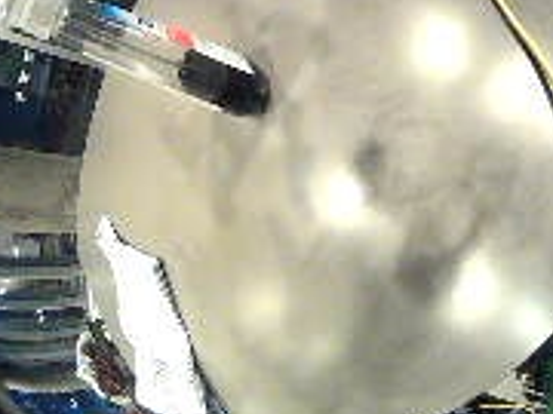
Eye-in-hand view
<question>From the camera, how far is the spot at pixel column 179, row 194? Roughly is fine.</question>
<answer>30 centimeters</answer>
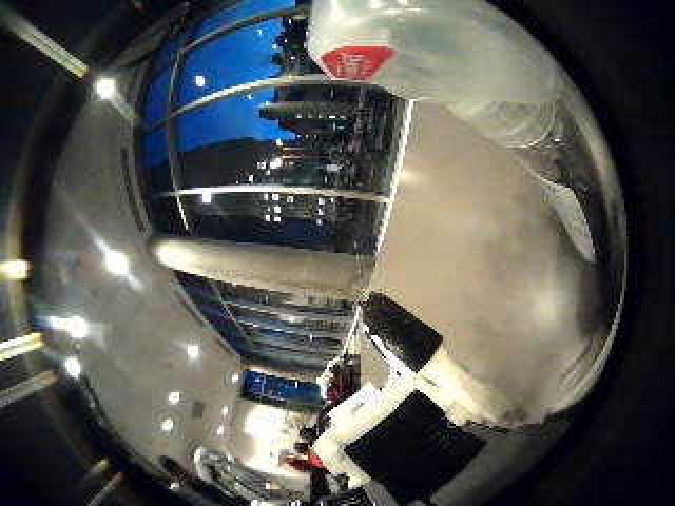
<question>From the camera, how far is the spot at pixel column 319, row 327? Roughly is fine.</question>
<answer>404 centimeters</answer>
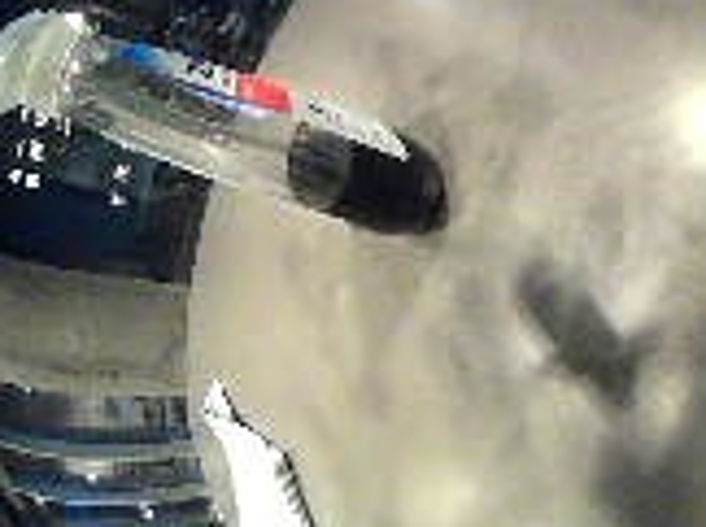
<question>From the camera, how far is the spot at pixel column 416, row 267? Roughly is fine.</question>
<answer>18 centimeters</answer>
